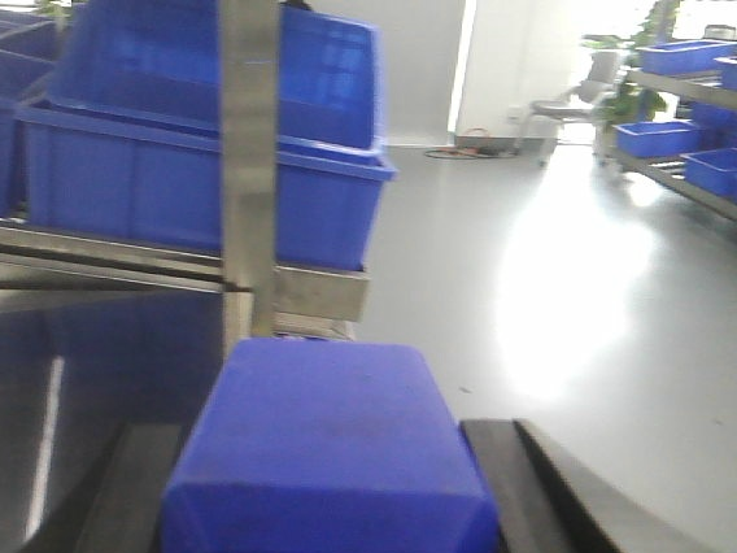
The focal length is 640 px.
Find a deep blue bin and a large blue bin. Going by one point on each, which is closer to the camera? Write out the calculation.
Deep blue bin: pixel (142, 59), depth: about 100.5 cm
Large blue bin: pixel (326, 500), depth: about 7.8 cm
Compare the depths: 7.8 < 100.5
Closer: large blue bin
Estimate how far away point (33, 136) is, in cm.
74.6
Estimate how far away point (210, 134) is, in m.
0.76
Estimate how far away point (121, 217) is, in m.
0.79
